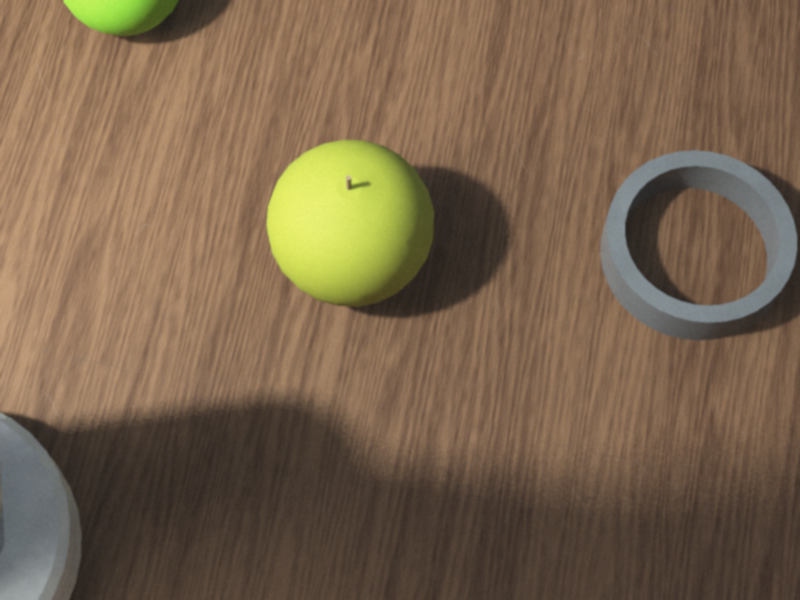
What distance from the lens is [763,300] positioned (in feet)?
2.294

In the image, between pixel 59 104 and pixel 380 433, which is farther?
pixel 59 104

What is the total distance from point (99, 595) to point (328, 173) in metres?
0.221

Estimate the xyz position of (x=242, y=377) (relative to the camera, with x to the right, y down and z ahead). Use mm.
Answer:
(-77, 38, 707)

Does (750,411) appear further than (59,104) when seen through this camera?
No

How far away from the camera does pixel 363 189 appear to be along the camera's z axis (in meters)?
0.664

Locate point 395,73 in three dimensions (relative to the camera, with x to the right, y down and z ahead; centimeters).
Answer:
(-0.2, -12.1, 77.4)

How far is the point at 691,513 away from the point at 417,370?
0.484ft

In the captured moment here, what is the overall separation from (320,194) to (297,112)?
11.3 centimetres

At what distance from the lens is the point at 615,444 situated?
696 mm

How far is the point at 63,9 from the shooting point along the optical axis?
78.8 cm

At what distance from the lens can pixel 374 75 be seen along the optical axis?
2.538 feet

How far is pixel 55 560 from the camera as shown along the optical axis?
637 millimetres

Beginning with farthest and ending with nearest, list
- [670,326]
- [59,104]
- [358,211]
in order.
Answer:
1. [59,104]
2. [670,326]
3. [358,211]

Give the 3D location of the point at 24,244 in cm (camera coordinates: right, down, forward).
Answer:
(-19.0, -2.8, 73.3)

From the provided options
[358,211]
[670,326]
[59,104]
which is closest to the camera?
[358,211]

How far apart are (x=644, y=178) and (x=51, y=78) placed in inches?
12.48

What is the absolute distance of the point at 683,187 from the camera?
2.456 feet

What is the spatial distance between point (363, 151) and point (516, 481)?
17.2 centimetres

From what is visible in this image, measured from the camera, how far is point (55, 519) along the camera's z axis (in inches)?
25.32

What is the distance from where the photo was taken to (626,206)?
2.356 ft

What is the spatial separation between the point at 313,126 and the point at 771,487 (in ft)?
0.970
